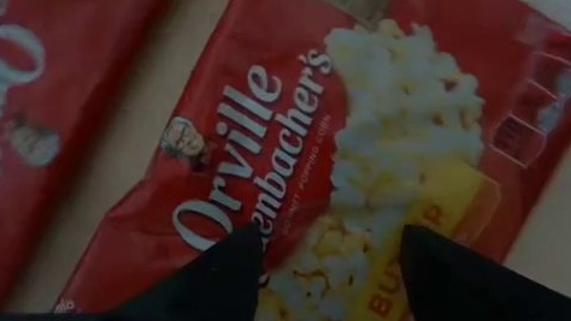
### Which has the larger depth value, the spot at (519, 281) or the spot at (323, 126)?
spot at (323, 126)

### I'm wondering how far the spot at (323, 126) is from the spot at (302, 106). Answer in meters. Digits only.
0.008

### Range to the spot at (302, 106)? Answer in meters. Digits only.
0.104

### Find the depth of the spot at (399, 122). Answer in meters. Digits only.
0.103

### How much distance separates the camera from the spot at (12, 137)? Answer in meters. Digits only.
0.108

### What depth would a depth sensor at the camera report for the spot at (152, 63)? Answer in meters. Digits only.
0.118

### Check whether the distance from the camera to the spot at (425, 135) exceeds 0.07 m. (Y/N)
Y

